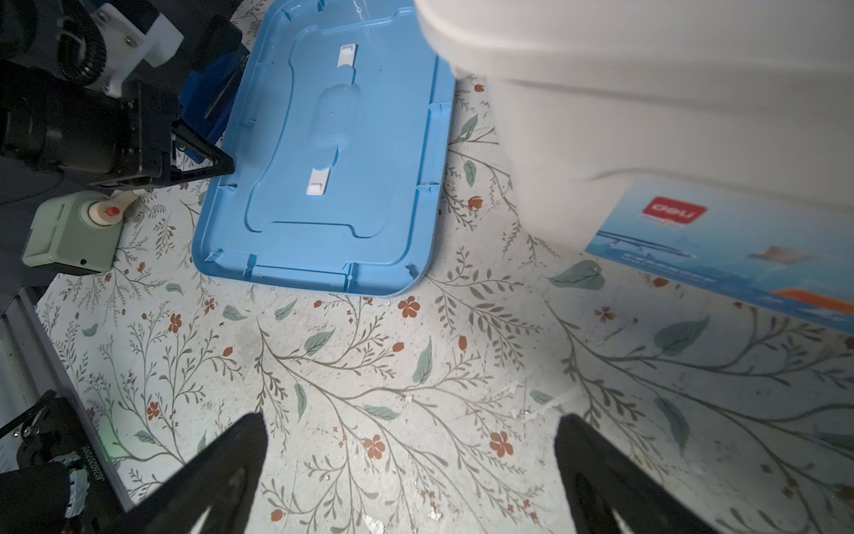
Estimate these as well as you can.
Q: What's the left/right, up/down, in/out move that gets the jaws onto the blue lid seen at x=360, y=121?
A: 4.6 centimeters left, then 6.9 centimeters up, then 25.8 centimeters forward.
